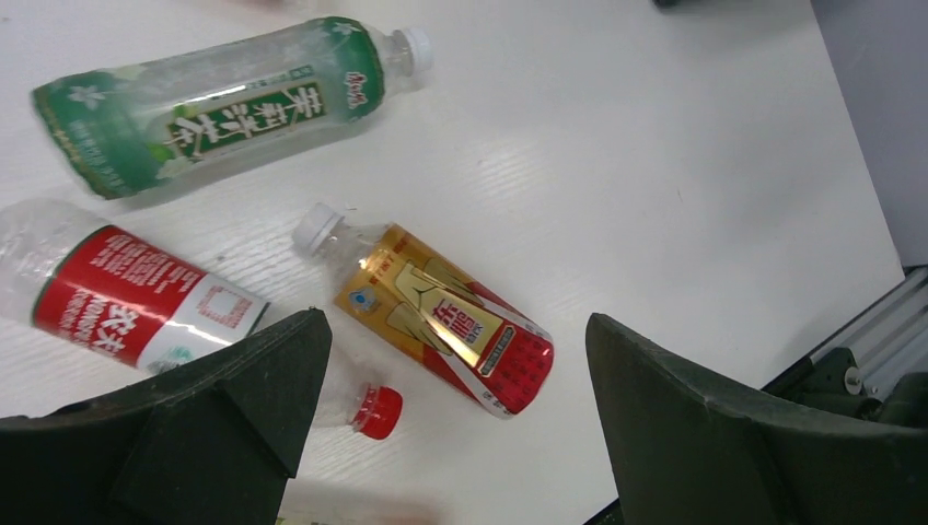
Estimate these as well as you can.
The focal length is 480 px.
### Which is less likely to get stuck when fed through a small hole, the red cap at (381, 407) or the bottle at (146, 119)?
The red cap.

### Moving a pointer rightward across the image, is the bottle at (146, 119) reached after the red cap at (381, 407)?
No.

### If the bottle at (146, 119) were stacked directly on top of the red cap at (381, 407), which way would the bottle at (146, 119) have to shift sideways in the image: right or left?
Right.

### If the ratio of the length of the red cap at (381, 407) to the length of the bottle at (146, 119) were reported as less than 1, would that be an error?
No.

